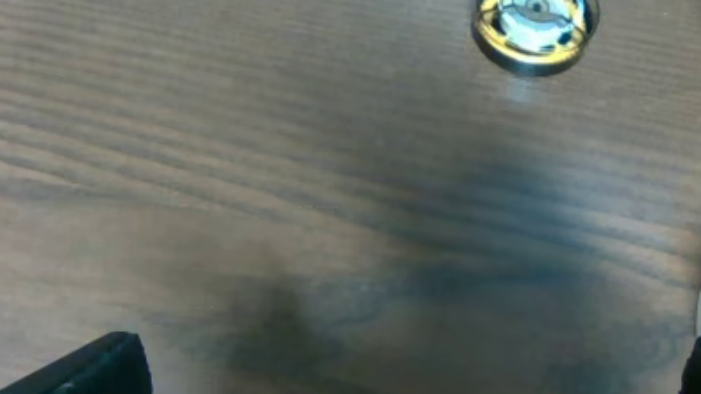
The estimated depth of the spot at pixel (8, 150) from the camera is 8 inches.
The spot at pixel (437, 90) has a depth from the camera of 8 inches.
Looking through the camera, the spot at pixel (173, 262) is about 7 inches away.
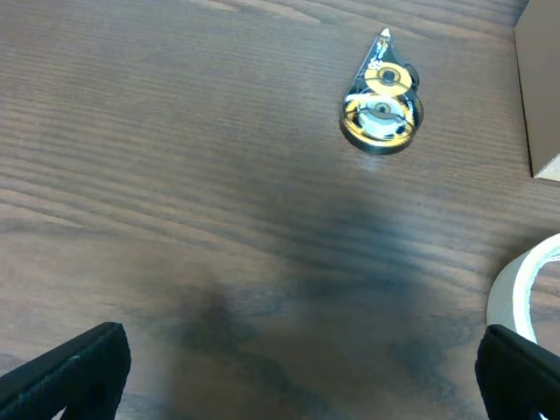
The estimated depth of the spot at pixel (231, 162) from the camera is 8 inches.
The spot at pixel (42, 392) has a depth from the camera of 3 inches.
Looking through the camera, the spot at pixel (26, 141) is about 9 inches away.
